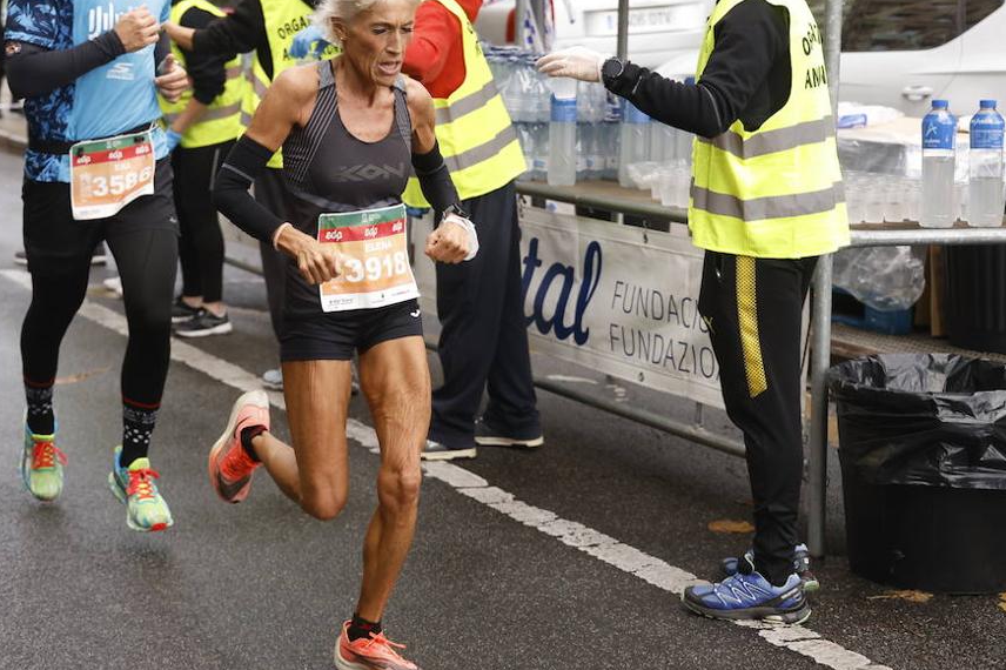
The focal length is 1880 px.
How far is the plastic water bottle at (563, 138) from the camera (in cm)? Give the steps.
Edge pixels: (565, 78), (561, 186)
Actual size ≈ 39.4 cm
Apparent size = √((565 - 561)² + (186 - 78)²) = 108 px
Depth = focal length · actual size / apparent size = 1880 · 39.4 / 108 = 685.9 cm
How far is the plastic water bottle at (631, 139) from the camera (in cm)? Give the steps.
Edge pixels: (630, 103), (626, 186)
Actual size ≈ 30.1 cm
Apparent size = √((630 - 626)² + (186 - 103)²) = 83 px
Depth = focal length · actual size / apparent size = 1880 · 30.1 / 83 = 681.8 cm
